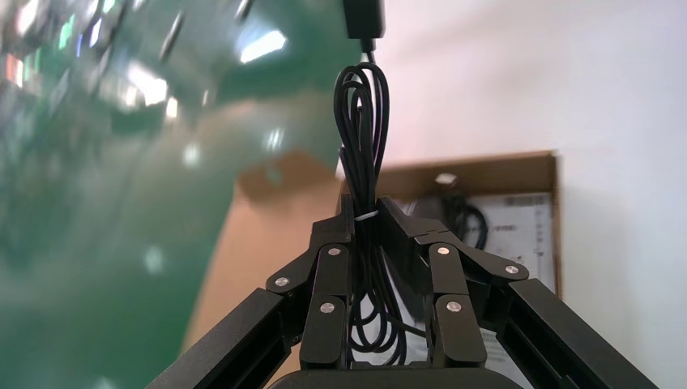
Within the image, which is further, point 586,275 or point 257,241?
point 257,241

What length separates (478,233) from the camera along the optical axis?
0.307m

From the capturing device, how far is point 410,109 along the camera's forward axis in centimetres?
41.2

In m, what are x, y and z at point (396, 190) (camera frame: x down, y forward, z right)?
(-0.009, 0.366, 0.054)

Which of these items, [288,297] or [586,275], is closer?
[288,297]

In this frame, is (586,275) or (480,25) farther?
(480,25)

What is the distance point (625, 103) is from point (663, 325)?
179 millimetres

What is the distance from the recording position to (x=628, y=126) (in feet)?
0.935

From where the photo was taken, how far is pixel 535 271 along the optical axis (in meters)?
0.271

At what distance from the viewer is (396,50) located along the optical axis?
1.536ft

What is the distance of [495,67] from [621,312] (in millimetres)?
260

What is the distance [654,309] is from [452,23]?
0.365m

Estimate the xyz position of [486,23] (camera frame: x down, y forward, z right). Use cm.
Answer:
(-20.6, 41.0, 16.6)

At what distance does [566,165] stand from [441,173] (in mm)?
102

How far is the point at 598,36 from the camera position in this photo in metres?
0.331

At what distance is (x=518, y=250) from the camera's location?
0.932ft

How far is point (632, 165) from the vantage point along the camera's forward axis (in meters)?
0.271

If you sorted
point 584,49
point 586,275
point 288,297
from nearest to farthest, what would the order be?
point 288,297
point 586,275
point 584,49

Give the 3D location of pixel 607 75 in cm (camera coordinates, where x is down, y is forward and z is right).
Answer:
(-11.0, 31.1, 23.4)

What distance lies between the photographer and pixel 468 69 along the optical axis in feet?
1.294

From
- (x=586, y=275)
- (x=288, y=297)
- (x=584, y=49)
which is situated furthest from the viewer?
(x=584, y=49)

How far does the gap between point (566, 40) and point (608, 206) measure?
182mm

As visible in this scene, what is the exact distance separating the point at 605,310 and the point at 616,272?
28mm
